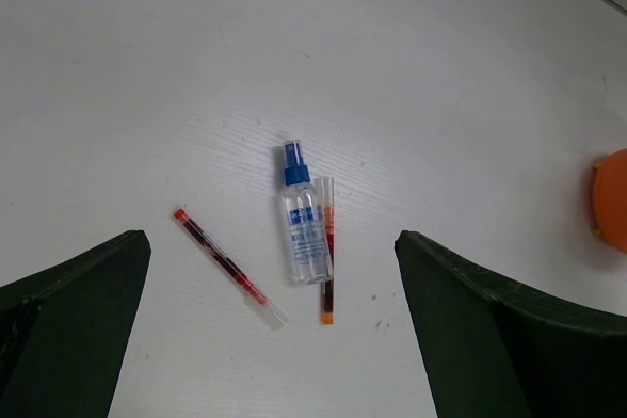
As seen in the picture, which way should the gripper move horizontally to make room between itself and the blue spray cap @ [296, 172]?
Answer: left
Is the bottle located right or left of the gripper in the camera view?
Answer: right
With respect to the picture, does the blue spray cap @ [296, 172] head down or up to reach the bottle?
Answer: down
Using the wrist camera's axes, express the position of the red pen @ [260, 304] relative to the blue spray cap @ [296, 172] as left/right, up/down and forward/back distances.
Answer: left: 3.3 cm, then down: 11.9 cm, then back: 0.0 cm
